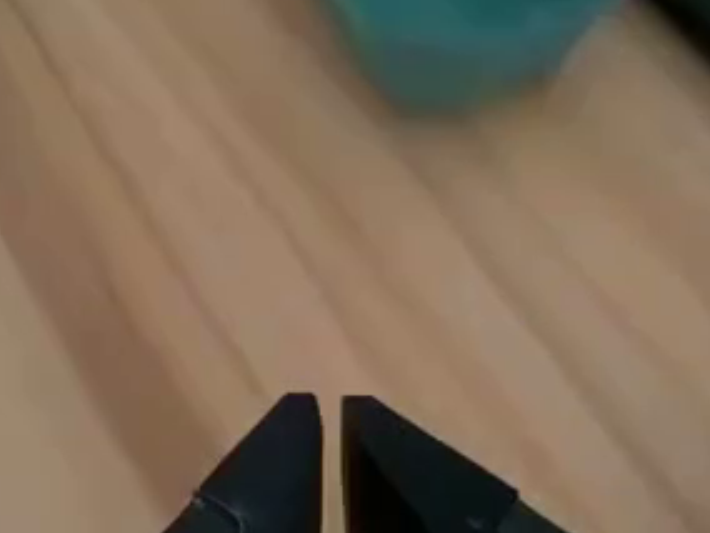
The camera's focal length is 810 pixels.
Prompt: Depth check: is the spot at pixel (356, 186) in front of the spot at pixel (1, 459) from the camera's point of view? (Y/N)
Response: N

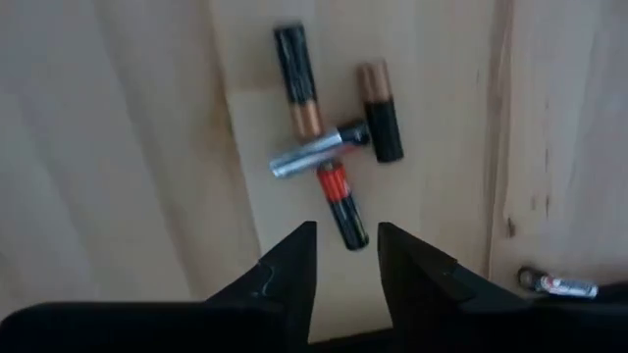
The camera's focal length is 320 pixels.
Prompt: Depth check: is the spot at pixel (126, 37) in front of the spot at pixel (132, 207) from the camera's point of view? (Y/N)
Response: Y

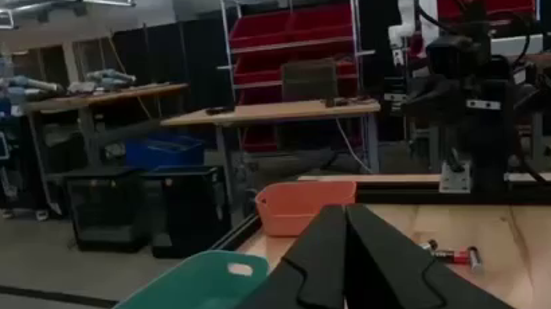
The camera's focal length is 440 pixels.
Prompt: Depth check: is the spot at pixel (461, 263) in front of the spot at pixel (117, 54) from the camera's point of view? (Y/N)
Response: Y

